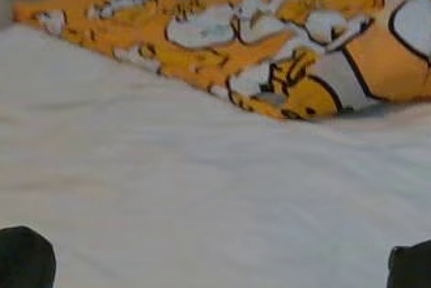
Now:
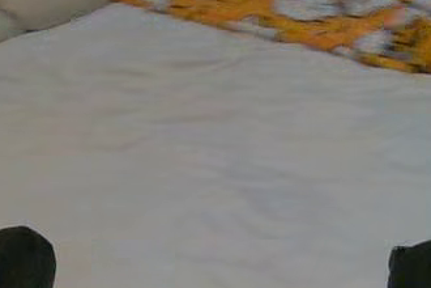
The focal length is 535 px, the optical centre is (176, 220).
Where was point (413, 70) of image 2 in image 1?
[284, 116]
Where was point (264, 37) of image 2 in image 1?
[148, 70]
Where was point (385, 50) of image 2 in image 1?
[260, 91]
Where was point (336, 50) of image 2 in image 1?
[211, 89]
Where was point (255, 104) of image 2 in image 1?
[108, 160]
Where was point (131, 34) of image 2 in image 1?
[15, 66]
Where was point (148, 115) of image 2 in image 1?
out of view
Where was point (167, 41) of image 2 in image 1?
[48, 74]
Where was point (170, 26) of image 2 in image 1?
[57, 56]
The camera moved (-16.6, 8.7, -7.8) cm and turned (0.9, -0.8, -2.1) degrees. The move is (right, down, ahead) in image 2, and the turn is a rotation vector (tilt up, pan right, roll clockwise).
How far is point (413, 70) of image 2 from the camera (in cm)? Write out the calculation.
Match in image 1: (284, 116)
Lens distortion: small
Without the rotation = (284, 116) rotated by (-0.9, 0.8, 2.1) degrees = (295, 129)
Parallax in x = 295 - 413 = -118 px
Pixels from centre = 295 - 176 = 119 px
Depth = (focal length · move right - pixels from centre · move ahead) / parallax = (535 · (-16.6) - 119 · (-7.8)) / (-118) = (-8881 - (-928.2)) / (-118) = -7952.8 / (-118) = 67.4 cm
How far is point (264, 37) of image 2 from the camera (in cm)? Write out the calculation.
Match in image 1: (148, 70)
Lens distortion: small
Without the rotation = (148, 70) rotated by (-0.9, 0.8, 2.1) degrees = (161, 78)
Parallax in x = 161 - 264 = -103 px
Pixels from centre = 161 - 176 = -15 px
Depth = (focal length · move right - pixels from centre · move ahead) / parallax = (535 · (-16.6) - (-15) · (-7.8)) / (-103) = (-8881 - 117) / (-103) = -8998 / (-103) = 87.4 cm
